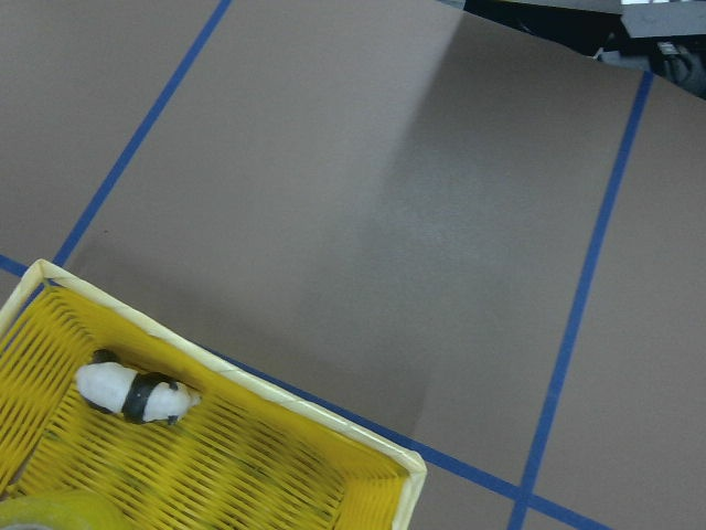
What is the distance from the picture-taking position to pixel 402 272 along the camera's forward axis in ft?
1.388

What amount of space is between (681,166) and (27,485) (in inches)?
23.35

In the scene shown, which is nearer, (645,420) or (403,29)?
(645,420)

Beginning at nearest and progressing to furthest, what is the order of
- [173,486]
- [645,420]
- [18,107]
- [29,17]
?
[173,486]
[645,420]
[18,107]
[29,17]

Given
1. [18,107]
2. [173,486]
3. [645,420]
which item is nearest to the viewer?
[173,486]

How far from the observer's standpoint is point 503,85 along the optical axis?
1.582ft

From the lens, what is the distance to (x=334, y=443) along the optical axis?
0.326 meters

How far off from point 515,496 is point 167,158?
39.2 centimetres

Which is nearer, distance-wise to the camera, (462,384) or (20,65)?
(462,384)

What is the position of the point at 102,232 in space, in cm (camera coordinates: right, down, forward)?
(-20.8, -2.5, 42.1)

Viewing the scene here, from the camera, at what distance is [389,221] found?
0.436 meters

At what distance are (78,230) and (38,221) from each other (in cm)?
3.5

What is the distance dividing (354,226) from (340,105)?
120 millimetres

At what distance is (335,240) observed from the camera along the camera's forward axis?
0.429m

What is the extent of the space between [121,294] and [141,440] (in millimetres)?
114

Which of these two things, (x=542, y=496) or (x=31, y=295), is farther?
(x=542, y=496)

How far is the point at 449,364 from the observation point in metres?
0.402

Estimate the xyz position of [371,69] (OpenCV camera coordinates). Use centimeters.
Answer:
(1.7, -18.4, 48.1)

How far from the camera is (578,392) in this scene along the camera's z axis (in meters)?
0.401

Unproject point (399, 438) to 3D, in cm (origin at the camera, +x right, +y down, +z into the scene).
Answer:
(3.5, 13.2, 38.3)

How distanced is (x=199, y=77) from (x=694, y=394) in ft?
1.647

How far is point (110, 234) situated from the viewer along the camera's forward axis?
0.420m

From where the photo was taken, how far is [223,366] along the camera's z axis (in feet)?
1.062
